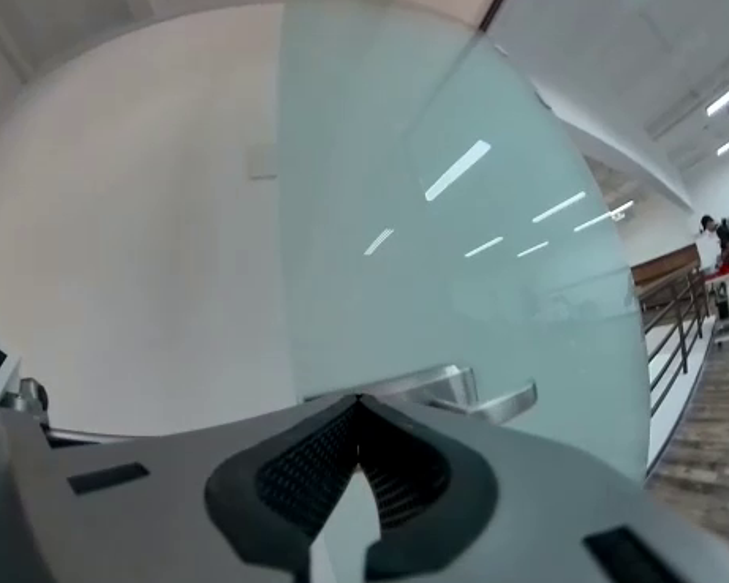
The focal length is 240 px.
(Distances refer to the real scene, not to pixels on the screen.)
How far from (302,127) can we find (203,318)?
0.437 metres

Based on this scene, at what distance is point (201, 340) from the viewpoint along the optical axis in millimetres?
332

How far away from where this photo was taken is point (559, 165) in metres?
0.518

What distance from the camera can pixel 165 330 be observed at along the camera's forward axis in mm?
315

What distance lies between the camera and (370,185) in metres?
0.448

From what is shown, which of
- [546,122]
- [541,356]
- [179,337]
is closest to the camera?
[179,337]

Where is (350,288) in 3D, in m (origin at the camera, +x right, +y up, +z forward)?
(-0.024, 0.005, 0.403)

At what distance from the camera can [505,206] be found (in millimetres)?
477

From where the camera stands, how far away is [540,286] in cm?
43.9

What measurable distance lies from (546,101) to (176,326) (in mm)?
1260

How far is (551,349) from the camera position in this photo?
0.406 metres

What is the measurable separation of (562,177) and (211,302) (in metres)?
0.870

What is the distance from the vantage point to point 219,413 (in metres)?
0.315

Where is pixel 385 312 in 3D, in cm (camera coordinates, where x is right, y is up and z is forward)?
(3.5, -3.5, 40.6)

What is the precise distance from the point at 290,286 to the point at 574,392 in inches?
23.23

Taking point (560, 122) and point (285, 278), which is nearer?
point (285, 278)

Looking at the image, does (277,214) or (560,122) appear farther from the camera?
(560,122)

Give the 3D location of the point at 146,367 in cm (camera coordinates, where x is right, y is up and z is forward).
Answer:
(-34.4, -12.5, 29.3)

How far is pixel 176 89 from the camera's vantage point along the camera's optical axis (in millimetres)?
406

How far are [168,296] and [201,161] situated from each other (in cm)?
27.2

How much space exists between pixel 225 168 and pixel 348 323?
382 mm

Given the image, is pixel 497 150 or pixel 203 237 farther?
pixel 497 150

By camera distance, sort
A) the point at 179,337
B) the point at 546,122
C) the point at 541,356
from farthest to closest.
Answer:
the point at 546,122, the point at 541,356, the point at 179,337
